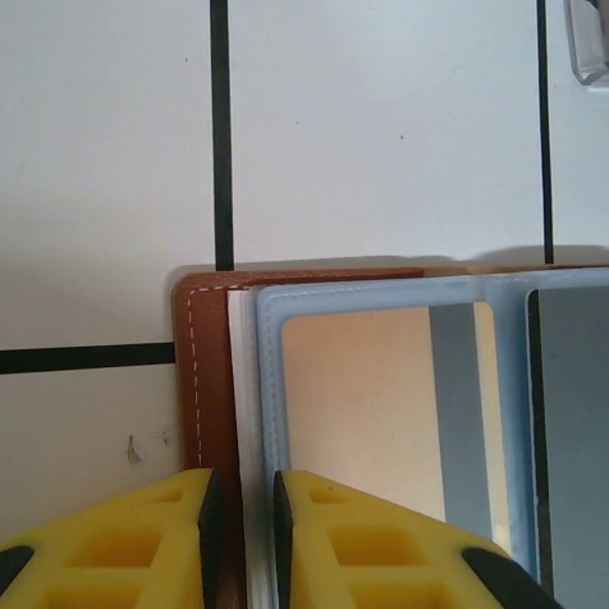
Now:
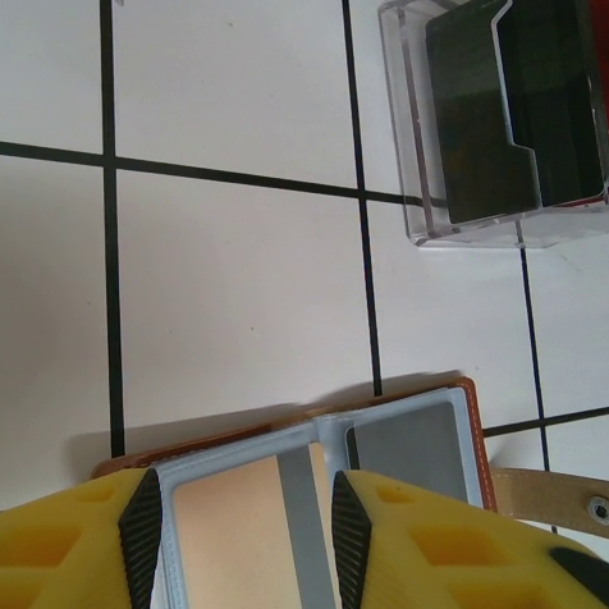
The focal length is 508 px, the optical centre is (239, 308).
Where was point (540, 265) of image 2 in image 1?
out of view
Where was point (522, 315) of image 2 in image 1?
out of view
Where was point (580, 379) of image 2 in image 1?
out of view
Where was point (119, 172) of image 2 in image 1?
out of view
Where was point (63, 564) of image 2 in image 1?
on the gripper
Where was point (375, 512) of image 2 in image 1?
on the gripper
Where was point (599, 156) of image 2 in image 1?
out of view
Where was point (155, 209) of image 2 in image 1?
out of view
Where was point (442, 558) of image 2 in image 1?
on the gripper
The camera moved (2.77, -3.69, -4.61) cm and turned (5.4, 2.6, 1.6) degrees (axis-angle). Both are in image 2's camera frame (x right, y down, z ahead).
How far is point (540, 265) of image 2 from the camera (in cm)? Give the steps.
In image 1: out of view, so can't triangulate
Depth by eye: about 25.0 cm
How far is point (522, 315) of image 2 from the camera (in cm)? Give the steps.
In image 1: out of view, so can't triangulate
Depth by eye: about 23.9 cm
